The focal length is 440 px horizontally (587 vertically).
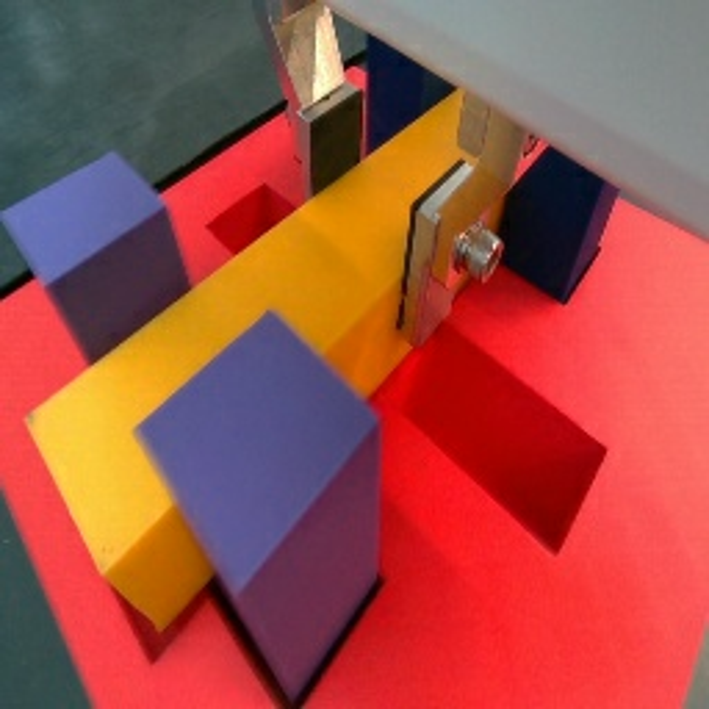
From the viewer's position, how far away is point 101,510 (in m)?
0.086

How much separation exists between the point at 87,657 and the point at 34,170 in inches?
9.62

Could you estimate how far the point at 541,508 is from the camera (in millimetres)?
162

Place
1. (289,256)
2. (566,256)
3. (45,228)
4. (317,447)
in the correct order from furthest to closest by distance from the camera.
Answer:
(566,256)
(289,256)
(45,228)
(317,447)

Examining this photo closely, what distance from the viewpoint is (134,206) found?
105mm

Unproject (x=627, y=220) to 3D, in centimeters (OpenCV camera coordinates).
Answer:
(11.9, -4.4, 18.2)

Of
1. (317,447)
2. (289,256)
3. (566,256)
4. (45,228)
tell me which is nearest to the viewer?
(317,447)

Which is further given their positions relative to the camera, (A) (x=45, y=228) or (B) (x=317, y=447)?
(A) (x=45, y=228)

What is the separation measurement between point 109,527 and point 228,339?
0.041m

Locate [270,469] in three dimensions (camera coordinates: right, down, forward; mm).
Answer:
(-11, 13, 66)

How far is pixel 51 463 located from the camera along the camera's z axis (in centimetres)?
9.1

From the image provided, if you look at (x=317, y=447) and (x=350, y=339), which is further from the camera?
(x=350, y=339)

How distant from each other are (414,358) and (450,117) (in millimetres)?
69

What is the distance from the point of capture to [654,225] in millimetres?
179

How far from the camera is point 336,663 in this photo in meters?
0.104

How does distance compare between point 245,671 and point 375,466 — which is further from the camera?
point 245,671

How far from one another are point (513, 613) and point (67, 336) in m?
0.166

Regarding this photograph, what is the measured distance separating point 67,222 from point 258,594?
3.32 inches

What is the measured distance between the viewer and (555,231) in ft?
0.485

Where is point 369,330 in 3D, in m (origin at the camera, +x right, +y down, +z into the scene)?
(0.007, -0.006, 0.122)

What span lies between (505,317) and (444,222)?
63 mm

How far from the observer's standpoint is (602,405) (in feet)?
0.450

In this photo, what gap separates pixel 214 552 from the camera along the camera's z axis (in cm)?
6.1
